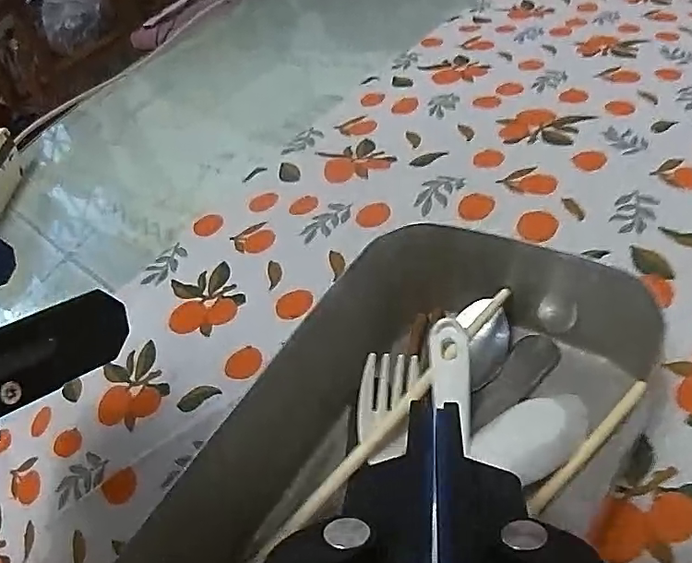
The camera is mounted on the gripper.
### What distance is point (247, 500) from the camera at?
about 8.1 inches

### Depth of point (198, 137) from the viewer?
about 20.2 inches

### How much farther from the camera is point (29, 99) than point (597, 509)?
about 43.1 inches

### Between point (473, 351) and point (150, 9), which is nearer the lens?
point (473, 351)

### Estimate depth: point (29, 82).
about 49.2 inches

